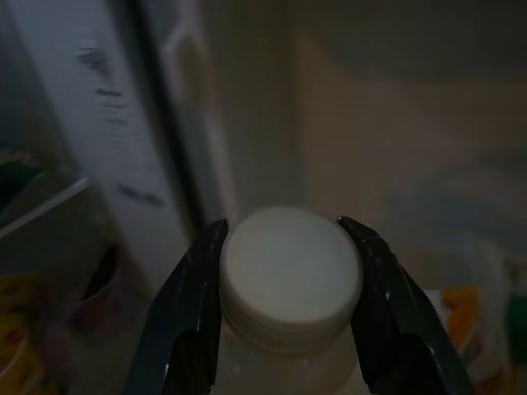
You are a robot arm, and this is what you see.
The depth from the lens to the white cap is 7.6 cm.
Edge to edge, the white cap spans 3.2 cm.
